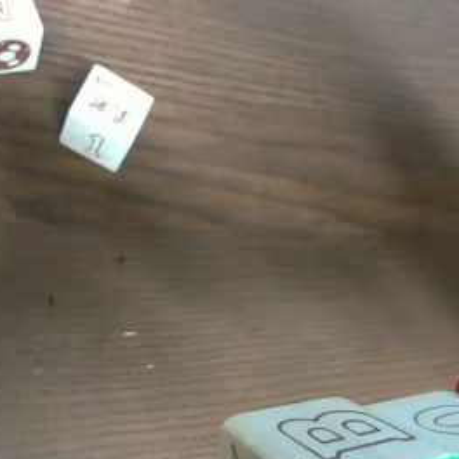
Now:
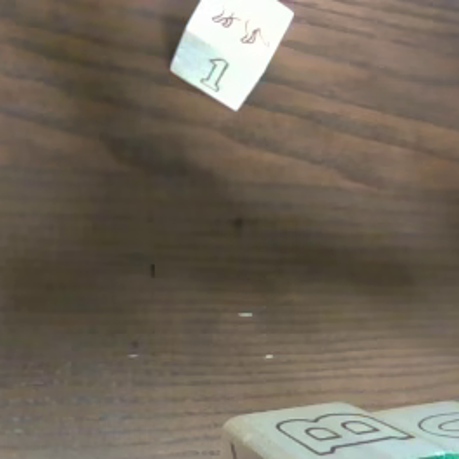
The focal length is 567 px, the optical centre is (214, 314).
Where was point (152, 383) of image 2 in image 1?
[54, 392]
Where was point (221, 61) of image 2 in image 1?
[98, 136]
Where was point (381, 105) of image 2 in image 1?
[233, 163]
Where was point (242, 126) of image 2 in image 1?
[120, 184]
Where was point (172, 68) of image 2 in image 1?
[61, 141]
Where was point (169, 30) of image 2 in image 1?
[57, 111]
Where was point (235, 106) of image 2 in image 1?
[114, 169]
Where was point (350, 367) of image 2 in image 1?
[218, 371]
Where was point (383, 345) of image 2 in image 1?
[244, 352]
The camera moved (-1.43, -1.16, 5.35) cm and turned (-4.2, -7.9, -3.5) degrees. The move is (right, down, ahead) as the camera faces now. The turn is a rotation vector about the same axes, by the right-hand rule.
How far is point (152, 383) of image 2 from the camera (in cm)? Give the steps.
Match in image 1: (54, 392)
Lens distortion: small
Corrected for the turn = (54, 392) rotated by (4.2, 7.9, 3.5) degrees = (133, 341)
Disparity in y = 341 - 383 = -42 px
Pixels from centre = 341 - 314 = 27 px
Depth = (focal length * move down - pixels from centre * move ahead) / disparity = (567 * (-1.16) - 27 * 5.35) / (-42) = (-657.72 - 144.45) / (-42) = -802.17 / (-42) = 19.1 cm
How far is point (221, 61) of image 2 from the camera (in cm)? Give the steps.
Match in image 1: (98, 136)
Lens distortion: small
Corrected for the turn = (98, 136) rotated by (4.2, 7.9, 3.5) degrees = (188, 88)
Disparity in x = 188 - 221 = -33 px
Pixels from centre = 188 - 214 = -26 px
Depth = (focal length * move right - pixels from centre * move ahead) / disparity = (567 * (-1.43) - (-26) * 5.35) / (-33) = (-810.81 - (-139.1)) / (-33) = -671.71 / (-33) = 20.4 cm
